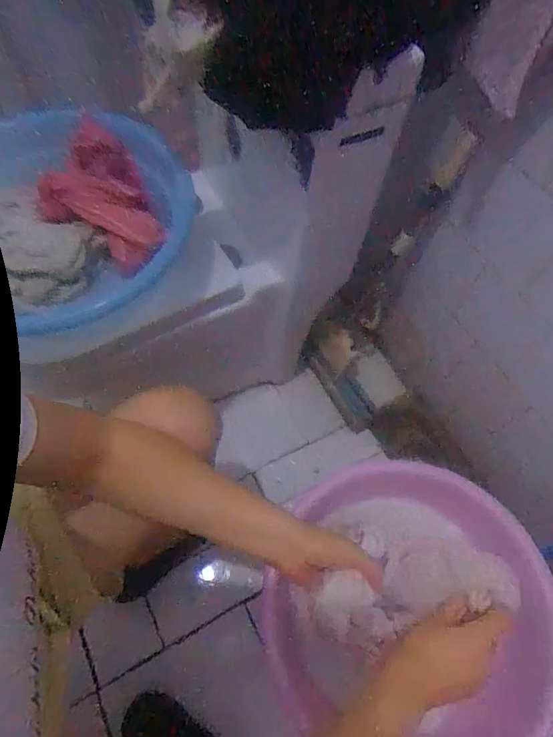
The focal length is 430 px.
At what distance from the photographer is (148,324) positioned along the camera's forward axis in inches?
26.50

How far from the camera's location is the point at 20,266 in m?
0.60

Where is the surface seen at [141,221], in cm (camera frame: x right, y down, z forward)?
(-19.6, -21.3, 62.5)

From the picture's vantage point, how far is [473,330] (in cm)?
88.3

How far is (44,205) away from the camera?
62.0cm

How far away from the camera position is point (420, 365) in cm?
98.6

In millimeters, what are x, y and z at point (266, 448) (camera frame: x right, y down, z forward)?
(-24, 202, 1089)

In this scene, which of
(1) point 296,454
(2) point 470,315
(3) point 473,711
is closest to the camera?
(3) point 473,711

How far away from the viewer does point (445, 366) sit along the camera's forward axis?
3.136 ft

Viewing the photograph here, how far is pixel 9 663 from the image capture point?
39.0cm

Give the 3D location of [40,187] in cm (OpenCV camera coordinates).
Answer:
(-33.9, -25.9, 61.8)

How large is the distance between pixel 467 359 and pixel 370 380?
0.738ft

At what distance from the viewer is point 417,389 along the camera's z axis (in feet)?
3.33

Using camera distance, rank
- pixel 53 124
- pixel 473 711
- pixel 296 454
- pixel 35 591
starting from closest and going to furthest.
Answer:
pixel 35 591 < pixel 473 711 < pixel 53 124 < pixel 296 454

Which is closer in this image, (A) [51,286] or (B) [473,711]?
(B) [473,711]

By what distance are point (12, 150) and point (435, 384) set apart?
2.973ft

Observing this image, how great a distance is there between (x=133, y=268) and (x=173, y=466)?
1.074 feet

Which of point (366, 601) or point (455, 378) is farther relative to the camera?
point (455, 378)

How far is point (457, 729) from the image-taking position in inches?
19.36

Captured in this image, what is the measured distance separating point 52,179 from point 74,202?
0.05m

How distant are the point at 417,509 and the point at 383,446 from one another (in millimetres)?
412

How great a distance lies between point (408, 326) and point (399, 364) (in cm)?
10.1

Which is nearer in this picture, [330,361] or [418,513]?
[418,513]
